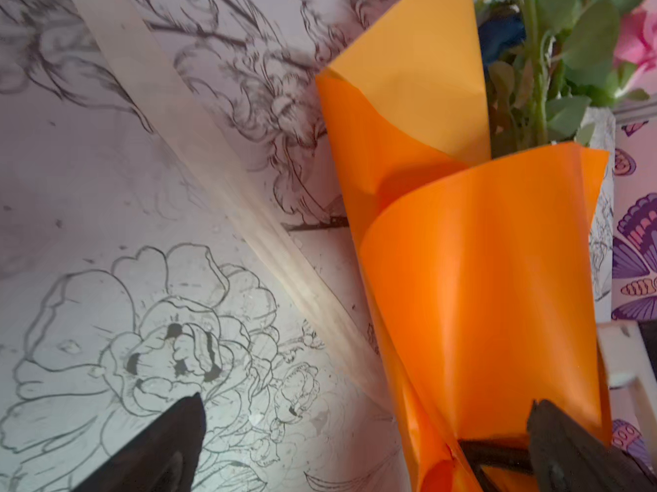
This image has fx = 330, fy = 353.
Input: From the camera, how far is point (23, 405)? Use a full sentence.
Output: From where the picture was taken, point (23, 405) is about 14.0 cm away.
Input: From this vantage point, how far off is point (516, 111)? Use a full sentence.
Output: The range from the camera to point (516, 111) is 21.8 cm.
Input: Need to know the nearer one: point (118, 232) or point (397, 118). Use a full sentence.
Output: In this photo, of point (118, 232) and point (397, 118), the one closer to the camera is point (118, 232).
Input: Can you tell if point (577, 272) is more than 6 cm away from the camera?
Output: yes
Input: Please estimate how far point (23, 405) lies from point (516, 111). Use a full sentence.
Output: A string stretched from point (23, 405) to point (516, 111) would measure 29.5 cm.
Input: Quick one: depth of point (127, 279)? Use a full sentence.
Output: Point (127, 279) appears at a camera distance of 15.7 cm.
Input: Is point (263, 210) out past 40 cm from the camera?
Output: no
